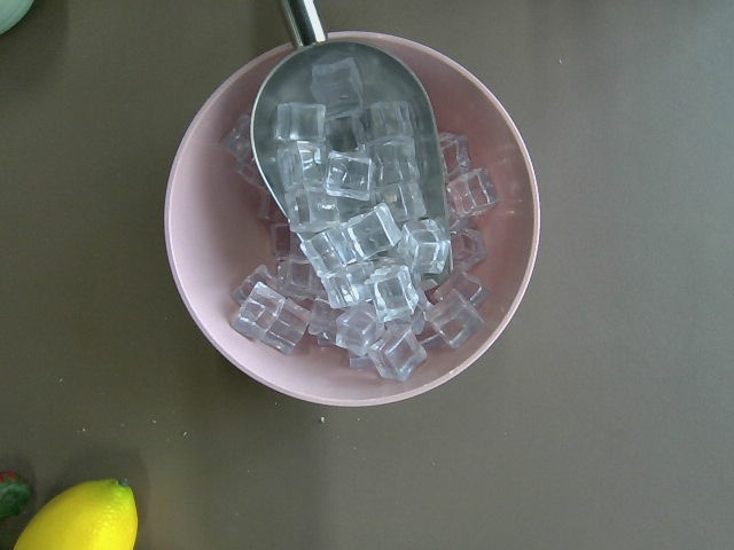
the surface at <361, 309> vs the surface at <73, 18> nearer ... the surface at <361, 309>
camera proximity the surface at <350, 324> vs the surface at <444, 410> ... the surface at <350, 324>
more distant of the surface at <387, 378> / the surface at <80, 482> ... the surface at <80, 482>
